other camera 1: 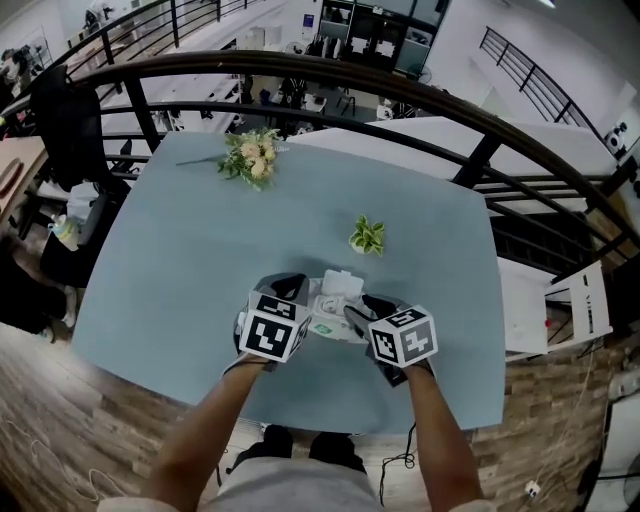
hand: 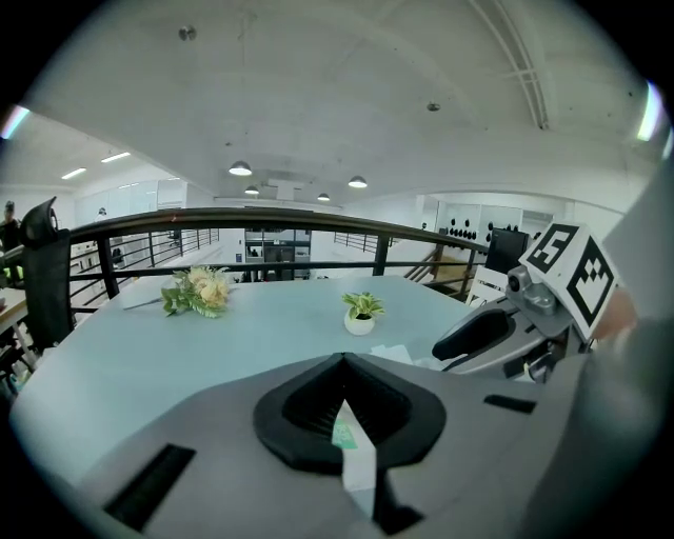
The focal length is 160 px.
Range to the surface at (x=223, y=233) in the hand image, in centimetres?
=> 537.7 cm
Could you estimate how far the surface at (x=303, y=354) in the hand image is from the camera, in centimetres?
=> 24.0 cm
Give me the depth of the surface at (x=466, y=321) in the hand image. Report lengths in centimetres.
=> 16.2 cm
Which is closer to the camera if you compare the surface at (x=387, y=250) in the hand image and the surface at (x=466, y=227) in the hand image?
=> the surface at (x=387, y=250) in the hand image
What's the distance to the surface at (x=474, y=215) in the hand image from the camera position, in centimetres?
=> 379.4 cm
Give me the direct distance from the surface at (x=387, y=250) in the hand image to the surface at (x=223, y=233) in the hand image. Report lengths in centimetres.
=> 677.0 cm
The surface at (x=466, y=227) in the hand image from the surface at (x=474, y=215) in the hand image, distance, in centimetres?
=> 47.0 cm
